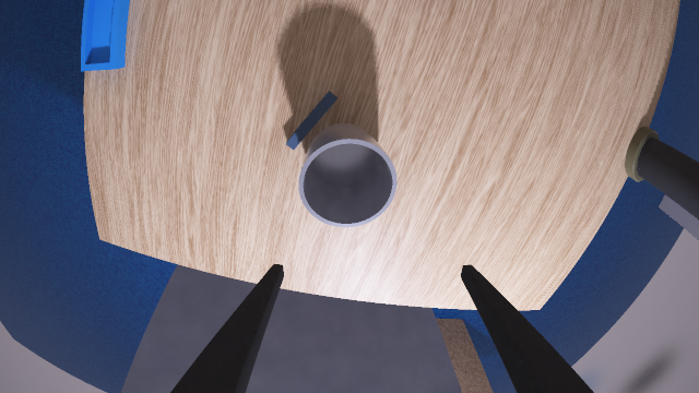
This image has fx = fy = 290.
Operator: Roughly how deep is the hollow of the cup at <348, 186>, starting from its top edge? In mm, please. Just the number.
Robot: 58
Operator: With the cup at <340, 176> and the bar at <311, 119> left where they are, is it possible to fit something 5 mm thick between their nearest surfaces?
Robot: yes
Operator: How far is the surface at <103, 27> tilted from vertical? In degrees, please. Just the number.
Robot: 90
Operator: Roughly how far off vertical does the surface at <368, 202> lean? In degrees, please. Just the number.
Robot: 3
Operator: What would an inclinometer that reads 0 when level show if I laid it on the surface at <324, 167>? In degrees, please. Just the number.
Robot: 0
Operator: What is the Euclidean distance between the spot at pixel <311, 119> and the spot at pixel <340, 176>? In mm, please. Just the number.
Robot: 63
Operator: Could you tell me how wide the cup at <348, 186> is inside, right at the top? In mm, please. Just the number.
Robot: 68
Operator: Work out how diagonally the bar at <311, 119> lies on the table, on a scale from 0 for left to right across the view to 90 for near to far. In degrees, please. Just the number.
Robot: 48
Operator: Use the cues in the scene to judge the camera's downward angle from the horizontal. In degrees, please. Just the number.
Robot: 61
